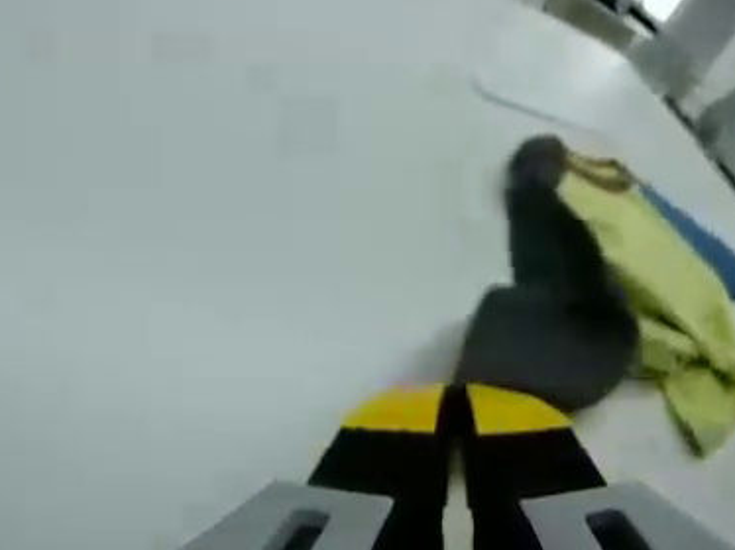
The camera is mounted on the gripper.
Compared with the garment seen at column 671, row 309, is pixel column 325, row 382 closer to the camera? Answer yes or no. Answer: Yes.
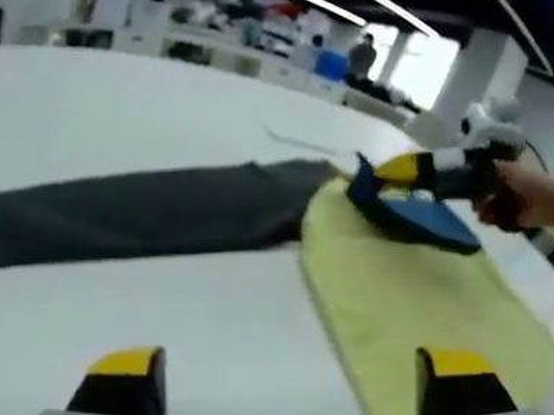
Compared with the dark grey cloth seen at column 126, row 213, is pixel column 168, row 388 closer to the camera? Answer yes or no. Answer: Yes.
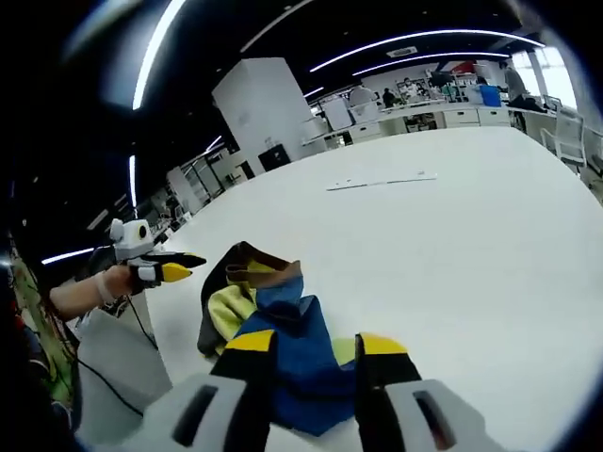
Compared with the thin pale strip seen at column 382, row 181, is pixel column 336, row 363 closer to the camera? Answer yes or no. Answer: Yes.
